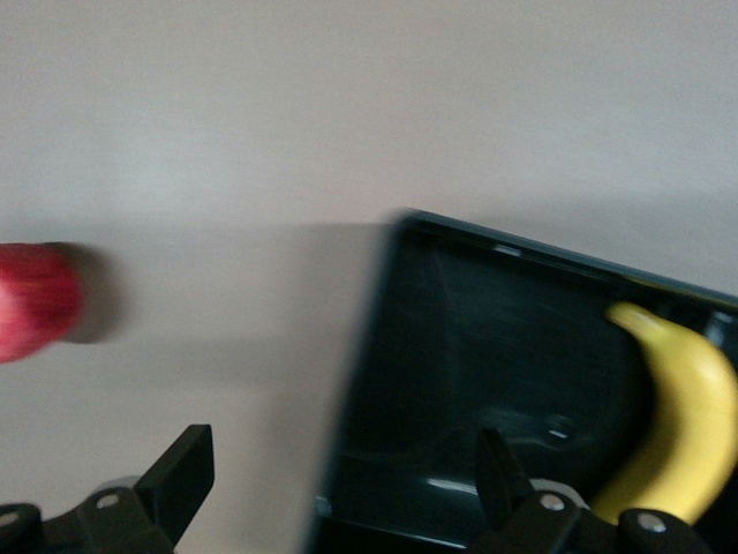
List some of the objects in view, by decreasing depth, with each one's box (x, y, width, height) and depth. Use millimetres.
black plastic tray: [309, 212, 429, 341]; 301 mm
yellow banana: [592, 302, 146, 222]; 271 mm
red apple: [0, 244, 82, 120]; 259 mm

